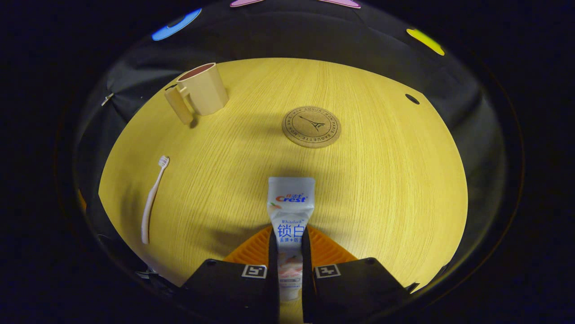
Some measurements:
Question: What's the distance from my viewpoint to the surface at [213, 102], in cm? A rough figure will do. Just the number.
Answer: 22

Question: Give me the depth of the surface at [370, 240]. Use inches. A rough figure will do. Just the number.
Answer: 5

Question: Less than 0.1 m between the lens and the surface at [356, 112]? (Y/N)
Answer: N.

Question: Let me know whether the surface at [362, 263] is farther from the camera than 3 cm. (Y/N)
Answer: Y.

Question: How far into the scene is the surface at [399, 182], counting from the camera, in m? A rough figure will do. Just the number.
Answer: 0.17

